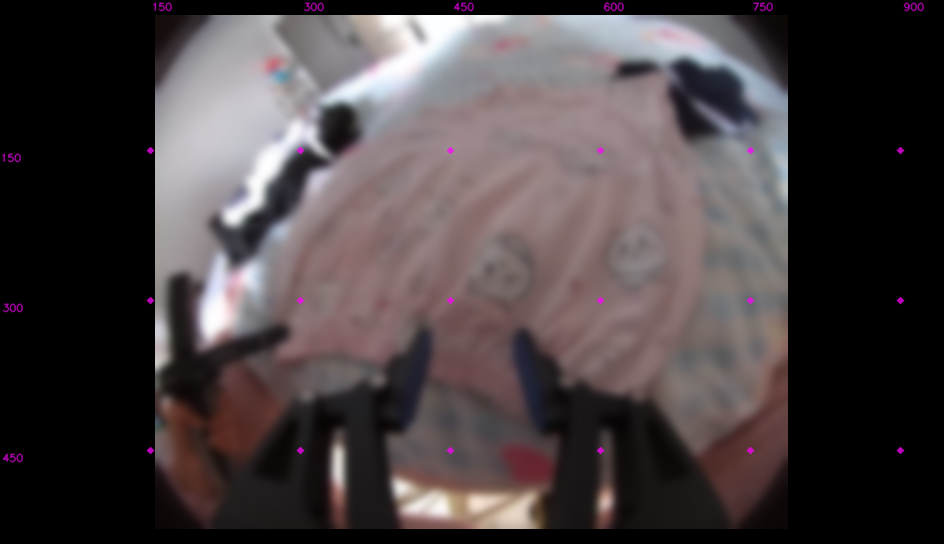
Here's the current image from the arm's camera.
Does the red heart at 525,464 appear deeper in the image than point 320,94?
no
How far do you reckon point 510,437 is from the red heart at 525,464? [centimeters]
2.3
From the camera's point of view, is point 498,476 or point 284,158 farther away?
point 284,158
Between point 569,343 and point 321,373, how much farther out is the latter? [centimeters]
6.6
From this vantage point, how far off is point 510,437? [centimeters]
13.5
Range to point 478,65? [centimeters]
49.8
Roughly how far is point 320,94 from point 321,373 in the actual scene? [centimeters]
328.3
